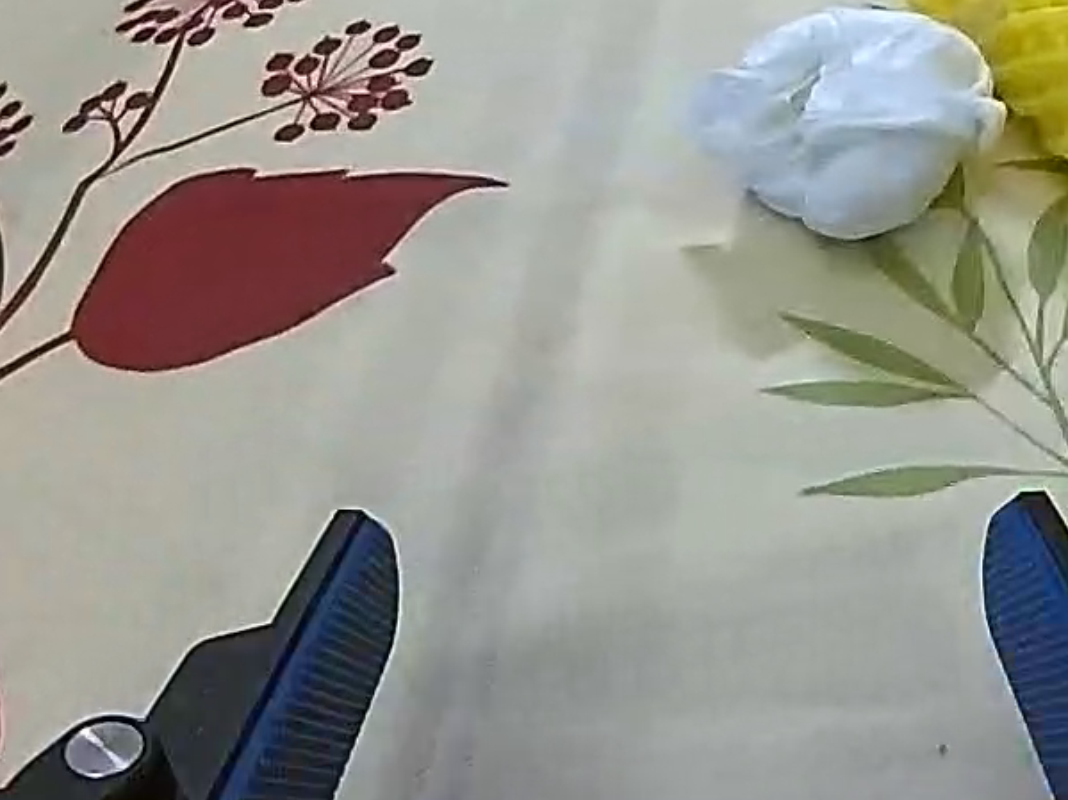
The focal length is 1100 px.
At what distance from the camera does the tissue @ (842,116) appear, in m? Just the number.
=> 0.176
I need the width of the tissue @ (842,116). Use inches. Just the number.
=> 1.8
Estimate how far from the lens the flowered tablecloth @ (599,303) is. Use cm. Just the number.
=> 18.8
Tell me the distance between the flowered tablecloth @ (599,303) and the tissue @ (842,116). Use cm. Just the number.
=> 5.2
